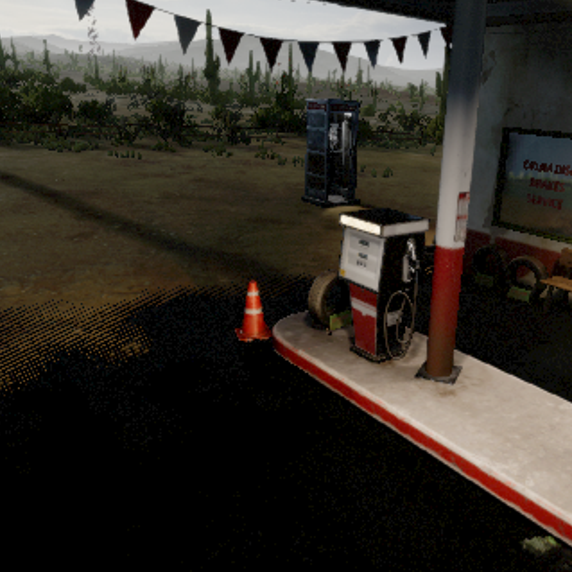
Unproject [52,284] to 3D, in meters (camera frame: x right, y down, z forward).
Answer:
(-3.35, 0.00, 9.36)

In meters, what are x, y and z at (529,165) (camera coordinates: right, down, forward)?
(3.80, -1.87, 8.45)

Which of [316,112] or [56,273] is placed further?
[316,112]

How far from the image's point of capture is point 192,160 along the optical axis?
933 inches

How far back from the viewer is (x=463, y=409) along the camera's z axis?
506cm

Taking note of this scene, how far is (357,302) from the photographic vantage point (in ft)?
19.9

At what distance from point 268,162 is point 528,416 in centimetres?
2055

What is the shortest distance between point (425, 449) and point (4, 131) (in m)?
25.8

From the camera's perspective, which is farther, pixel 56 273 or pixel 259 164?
pixel 259 164

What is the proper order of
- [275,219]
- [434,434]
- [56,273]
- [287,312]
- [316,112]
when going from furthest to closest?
[316,112], [275,219], [56,273], [287,312], [434,434]

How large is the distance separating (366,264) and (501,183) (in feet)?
14.3

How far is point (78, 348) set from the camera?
7221 mm

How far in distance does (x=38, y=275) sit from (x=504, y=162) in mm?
7521

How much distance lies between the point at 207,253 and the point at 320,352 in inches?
198

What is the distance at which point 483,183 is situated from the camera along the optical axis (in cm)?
923

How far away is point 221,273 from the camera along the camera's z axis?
984 cm

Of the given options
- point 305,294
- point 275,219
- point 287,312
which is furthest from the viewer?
point 275,219

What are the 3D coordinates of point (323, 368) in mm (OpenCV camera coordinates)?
(422, 872, 6015)

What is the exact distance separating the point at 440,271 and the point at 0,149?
22007mm

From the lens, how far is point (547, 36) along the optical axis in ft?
25.6

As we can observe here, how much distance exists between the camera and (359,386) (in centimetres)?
557

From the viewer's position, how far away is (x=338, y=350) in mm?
6373
